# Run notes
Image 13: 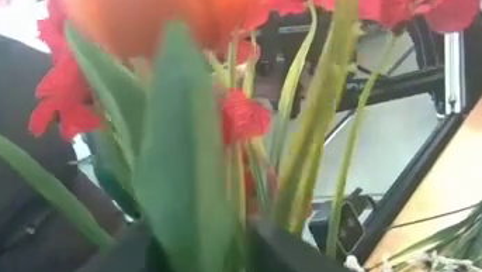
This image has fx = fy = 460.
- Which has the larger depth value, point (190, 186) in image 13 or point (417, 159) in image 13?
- point (417, 159) in image 13
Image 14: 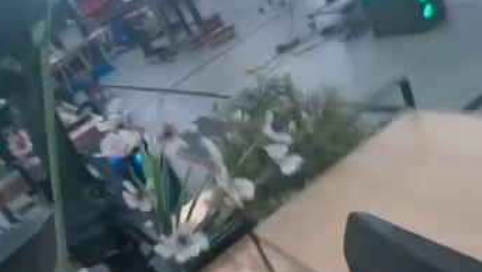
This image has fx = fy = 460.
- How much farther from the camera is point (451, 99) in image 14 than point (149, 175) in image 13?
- 2.430m
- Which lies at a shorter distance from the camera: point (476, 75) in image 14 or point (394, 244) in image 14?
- point (394, 244) in image 14
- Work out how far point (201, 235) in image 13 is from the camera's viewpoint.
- around 0.092m
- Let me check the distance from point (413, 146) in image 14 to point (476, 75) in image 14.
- around 2.490m
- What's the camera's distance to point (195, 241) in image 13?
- around 0.092m
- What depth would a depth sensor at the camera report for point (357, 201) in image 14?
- around 0.374m
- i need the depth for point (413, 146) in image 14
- around 0.412m
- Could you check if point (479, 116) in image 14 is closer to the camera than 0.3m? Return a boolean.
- false
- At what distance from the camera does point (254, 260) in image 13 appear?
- around 0.094m
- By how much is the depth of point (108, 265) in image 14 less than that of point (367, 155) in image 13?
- 0.145m
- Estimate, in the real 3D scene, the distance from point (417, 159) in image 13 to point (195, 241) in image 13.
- around 0.590m
